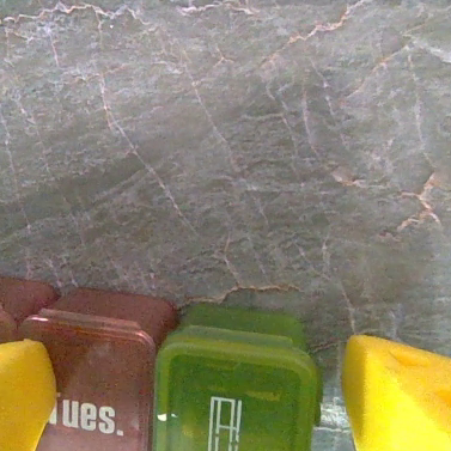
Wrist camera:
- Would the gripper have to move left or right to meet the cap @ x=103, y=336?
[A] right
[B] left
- B
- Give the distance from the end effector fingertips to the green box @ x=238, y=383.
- 0.013m.
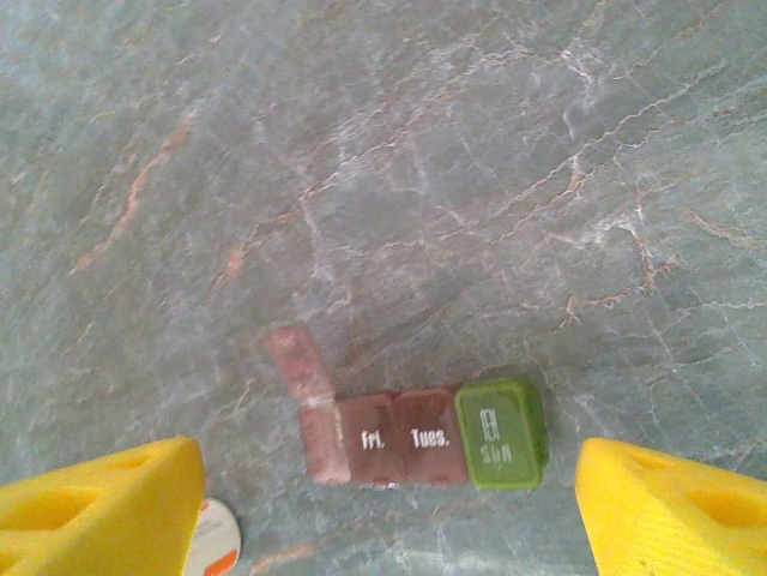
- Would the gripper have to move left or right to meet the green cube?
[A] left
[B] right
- B
